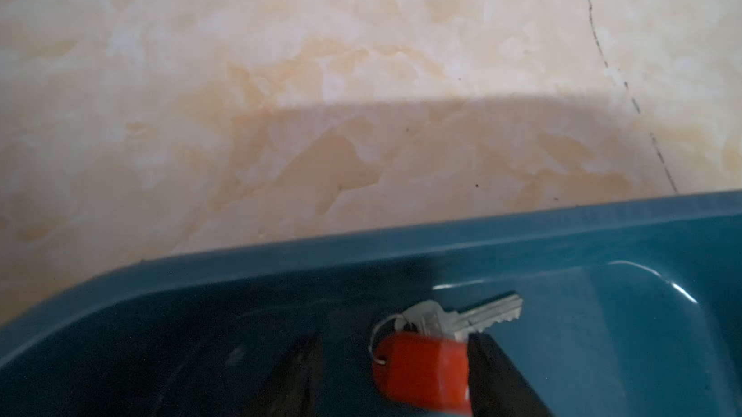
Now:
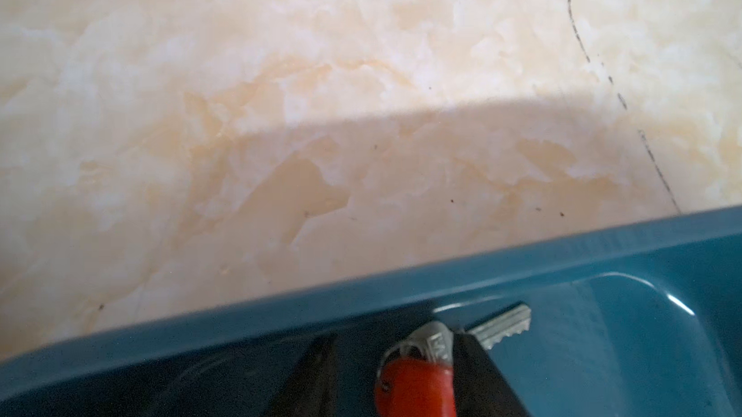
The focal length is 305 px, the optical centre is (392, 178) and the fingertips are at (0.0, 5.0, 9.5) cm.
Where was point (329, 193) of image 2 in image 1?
[362, 169]
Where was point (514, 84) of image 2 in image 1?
[537, 82]
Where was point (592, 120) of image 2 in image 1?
[608, 121]
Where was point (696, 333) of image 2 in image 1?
[698, 321]
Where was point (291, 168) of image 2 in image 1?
[327, 143]
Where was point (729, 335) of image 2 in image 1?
[730, 324]
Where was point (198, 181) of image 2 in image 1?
[239, 148]
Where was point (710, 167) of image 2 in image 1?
[714, 173]
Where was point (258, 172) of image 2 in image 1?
[296, 145]
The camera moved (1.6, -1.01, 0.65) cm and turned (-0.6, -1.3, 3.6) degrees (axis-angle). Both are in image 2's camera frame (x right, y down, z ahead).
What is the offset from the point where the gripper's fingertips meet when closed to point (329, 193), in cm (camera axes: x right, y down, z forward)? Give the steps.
Same point in image 1: (362, 169)
Lens distortion: small
Corrected for the turn = (362, 169) rotated by (0.6, 1.3, -3.6) degrees = (368, 168)
Disparity in x = 368 - 329 = 39 px
Pixels from centre = 368 - 392 = -24 px
Depth = (focal length * move right - pixels from centre * move ahead) / disparity = (305 * 1.6 - (-24) * 0.65) / 39 = (488 - (-15.6)) / 39 = 503.6 / 39 = 12.9 cm
Right of the camera = (x - centre x) * depth / focal length = (329 - 392) * 12.9 / 305 = -2.7 cm
Down from the camera = (y - centre y) * depth / focal length = (193 - 178) * 12.9 / 305 = 0.6 cm
From the fingertips = (right, down, depth) - fingertips = (-2.7, 0.6, 12.9) - (0.0, 5.0, 9.5) = (-2.7, -4.4, 3.4) cm
Between the fingers? no
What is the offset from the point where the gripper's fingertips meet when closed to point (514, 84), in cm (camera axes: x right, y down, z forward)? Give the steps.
Same point in image 1: (537, 82)
Lens distortion: small
Corrected for the turn = (537, 82) rotated by (0.6, 1.3, -3.6) degrees = (540, 68)
Disparity in x = 540 - 514 = 26 px
Pixels from centre = 540 - 392 = 148 px
Depth = (focal length * move right - pixels from centre * move ahead) / disparity = (305 * 1.6 - 148 * 0.65) / 26 = (488 - 96.2) / 26 = 391.8 / 26 = 15.1 cm
Right of the camera: about 6.1 cm
Down from the camera: about -4.4 cm
From the fingertips = (right, down, depth) - fingertips = (6.1, -4.4, 15.1) - (0.0, 5.0, 9.5) = (6.1, -9.4, 5.6) cm
Between the fingers? no
